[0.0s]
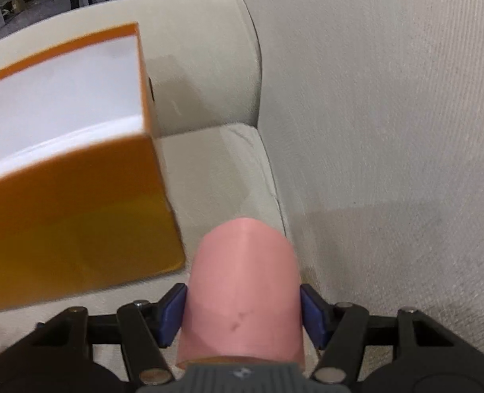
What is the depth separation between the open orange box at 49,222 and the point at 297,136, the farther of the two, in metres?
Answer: Depth difference is 0.12 m.
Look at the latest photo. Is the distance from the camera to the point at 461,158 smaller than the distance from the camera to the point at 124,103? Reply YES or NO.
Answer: YES
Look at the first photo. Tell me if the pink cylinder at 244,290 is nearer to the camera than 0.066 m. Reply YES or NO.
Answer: NO
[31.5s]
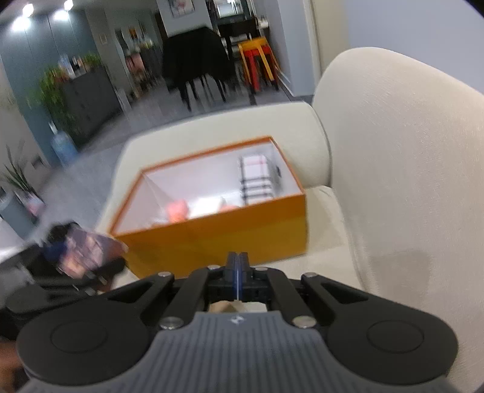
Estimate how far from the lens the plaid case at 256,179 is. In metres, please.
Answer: The depth is 0.43 m.
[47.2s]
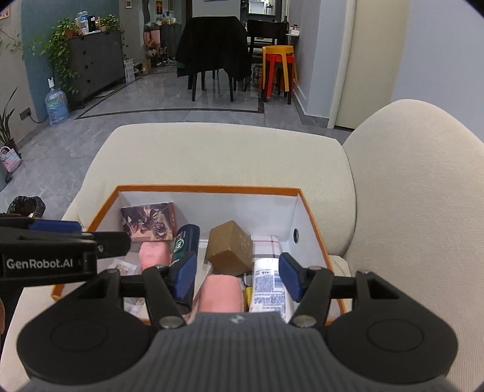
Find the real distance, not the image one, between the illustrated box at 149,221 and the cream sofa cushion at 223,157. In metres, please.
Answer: The distance is about 0.19 m.
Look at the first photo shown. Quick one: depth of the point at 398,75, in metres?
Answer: The camera is 0.14 m from the point at 398,75.
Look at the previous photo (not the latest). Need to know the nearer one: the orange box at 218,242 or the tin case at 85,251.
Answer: The tin case.
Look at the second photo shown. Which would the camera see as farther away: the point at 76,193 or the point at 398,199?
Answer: the point at 76,193
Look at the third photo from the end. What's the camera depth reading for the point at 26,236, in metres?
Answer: Around 0.12 m.
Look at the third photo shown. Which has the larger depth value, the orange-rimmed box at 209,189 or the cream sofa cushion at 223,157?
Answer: Looks like the cream sofa cushion.
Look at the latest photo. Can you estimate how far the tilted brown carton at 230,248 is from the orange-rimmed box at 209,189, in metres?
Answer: About 0.09 m.
